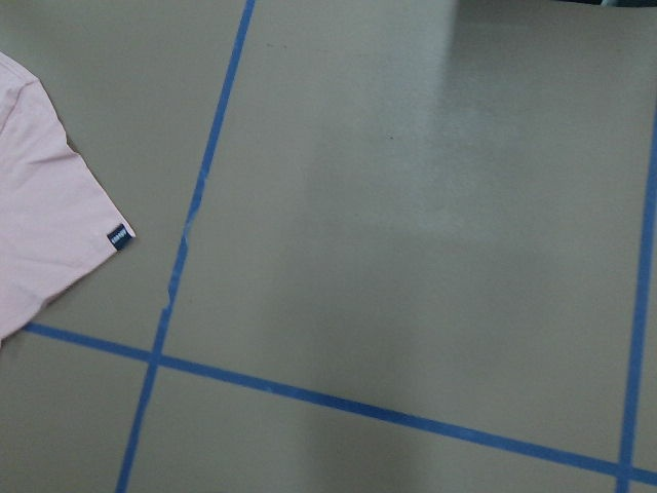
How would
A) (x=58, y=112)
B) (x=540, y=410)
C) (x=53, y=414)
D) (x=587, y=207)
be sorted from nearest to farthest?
(x=540, y=410) → (x=587, y=207) → (x=53, y=414) → (x=58, y=112)

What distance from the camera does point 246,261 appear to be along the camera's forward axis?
1.457 feet

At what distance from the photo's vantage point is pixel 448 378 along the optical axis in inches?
15.69

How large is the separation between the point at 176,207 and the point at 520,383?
35.0cm

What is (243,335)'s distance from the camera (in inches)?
16.92

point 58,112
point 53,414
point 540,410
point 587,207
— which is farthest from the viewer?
point 58,112

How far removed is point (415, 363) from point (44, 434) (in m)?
0.346

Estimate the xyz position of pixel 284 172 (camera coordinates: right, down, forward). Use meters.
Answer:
(-0.043, -0.070, 0.457)

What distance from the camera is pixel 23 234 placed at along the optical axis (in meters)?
0.481

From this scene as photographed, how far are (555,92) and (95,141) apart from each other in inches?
17.88

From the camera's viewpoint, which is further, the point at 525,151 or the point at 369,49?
the point at 369,49

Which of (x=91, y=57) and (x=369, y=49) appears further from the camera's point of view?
(x=91, y=57)

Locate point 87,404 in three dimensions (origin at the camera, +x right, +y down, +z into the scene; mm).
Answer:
(-223, 147, 437)

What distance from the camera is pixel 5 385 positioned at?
451 millimetres

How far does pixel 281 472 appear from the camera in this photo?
401 mm

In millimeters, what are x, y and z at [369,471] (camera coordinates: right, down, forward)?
(32, 188, 392)

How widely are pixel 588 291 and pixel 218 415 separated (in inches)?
13.19

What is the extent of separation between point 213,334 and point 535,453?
0.289 metres

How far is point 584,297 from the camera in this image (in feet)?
1.301

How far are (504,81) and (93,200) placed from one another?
41.6cm

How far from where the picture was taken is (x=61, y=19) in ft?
1.733

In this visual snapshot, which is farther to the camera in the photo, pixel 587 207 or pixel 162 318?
pixel 162 318

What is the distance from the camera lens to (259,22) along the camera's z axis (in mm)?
492
